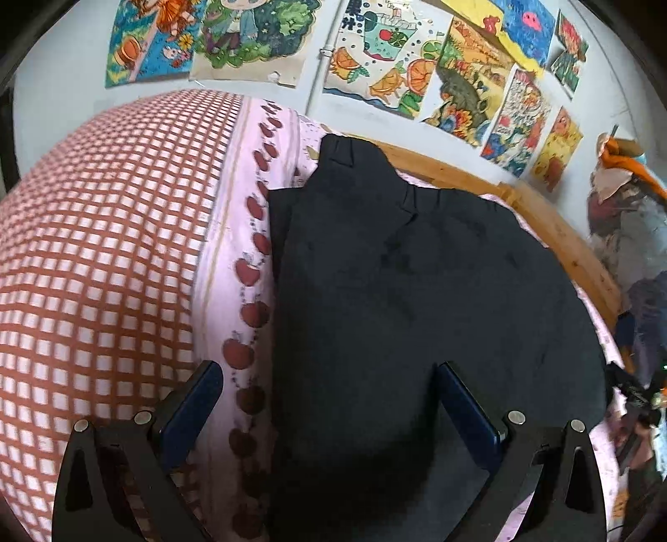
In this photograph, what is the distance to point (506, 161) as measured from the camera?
26.23 inches

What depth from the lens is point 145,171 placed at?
0.365 feet

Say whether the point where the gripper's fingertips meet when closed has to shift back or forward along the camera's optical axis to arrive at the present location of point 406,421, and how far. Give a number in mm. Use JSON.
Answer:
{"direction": "back", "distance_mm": 36}

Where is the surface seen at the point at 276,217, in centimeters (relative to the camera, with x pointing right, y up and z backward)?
(-3.5, 4.8, -16.3)

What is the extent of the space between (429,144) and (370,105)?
0.700ft

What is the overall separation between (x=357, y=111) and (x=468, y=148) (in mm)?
381

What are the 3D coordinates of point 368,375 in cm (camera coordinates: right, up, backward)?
(1.6, -3.5, -10.1)

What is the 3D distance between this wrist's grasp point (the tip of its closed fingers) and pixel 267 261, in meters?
0.07

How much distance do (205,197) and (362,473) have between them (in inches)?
6.34

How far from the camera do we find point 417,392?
0.10m

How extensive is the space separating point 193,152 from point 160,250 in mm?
81

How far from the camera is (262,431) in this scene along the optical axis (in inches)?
4.46

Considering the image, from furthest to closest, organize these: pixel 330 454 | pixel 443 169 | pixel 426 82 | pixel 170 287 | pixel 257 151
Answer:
pixel 443 169
pixel 426 82
pixel 257 151
pixel 170 287
pixel 330 454

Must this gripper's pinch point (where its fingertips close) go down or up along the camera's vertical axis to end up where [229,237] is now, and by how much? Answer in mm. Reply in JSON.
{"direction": "up", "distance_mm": 65}

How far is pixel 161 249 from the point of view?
0.10m

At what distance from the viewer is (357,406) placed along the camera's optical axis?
0.309ft

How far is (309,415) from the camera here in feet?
0.30

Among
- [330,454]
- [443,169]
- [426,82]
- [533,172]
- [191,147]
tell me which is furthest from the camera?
[533,172]

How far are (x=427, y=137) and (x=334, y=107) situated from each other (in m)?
0.28

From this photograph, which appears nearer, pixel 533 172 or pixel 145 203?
pixel 145 203

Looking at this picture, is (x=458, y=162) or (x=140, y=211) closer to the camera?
(x=140, y=211)

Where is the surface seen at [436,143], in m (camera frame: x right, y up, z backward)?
(0.309, 0.421, -0.606)

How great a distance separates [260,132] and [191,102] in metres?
0.08

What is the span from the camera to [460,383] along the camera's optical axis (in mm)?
88

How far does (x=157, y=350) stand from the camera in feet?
0.30

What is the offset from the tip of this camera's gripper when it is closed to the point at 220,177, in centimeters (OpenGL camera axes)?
(-7.1, 10.8, -1.5)
